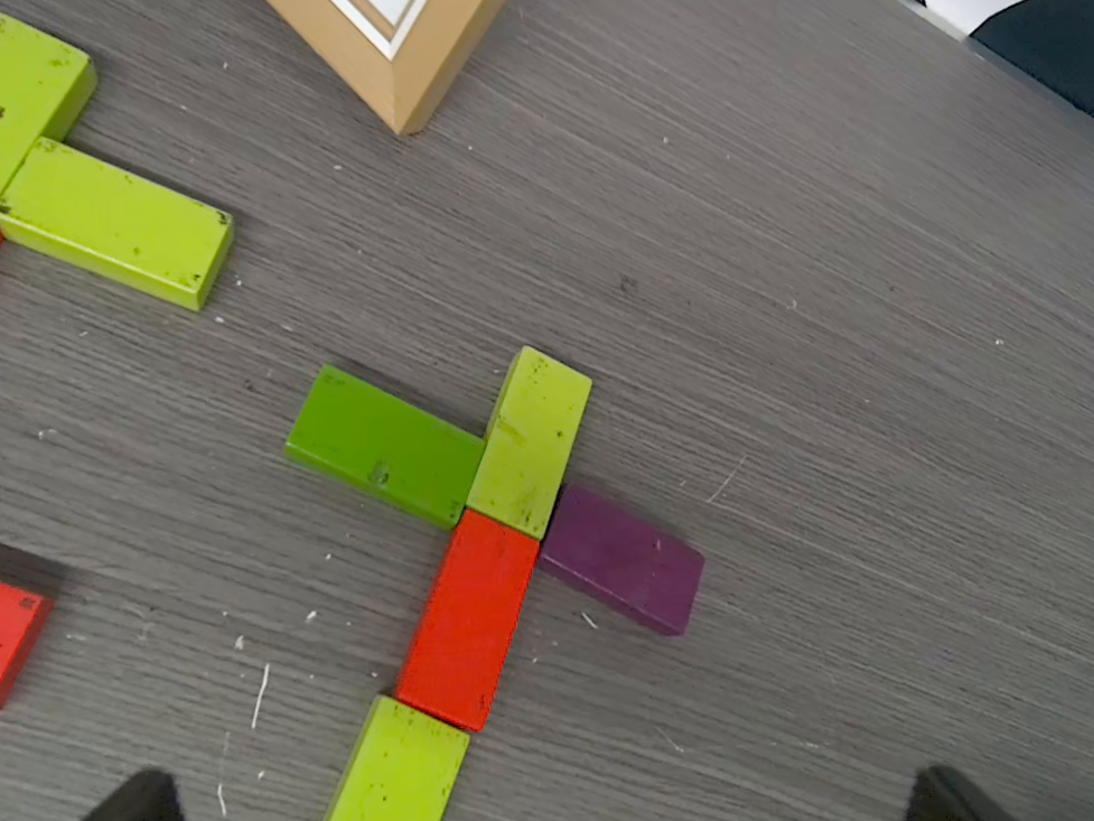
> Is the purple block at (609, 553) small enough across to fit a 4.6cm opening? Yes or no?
yes
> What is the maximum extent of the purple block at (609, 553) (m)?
0.058m
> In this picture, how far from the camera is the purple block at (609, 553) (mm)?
261mm
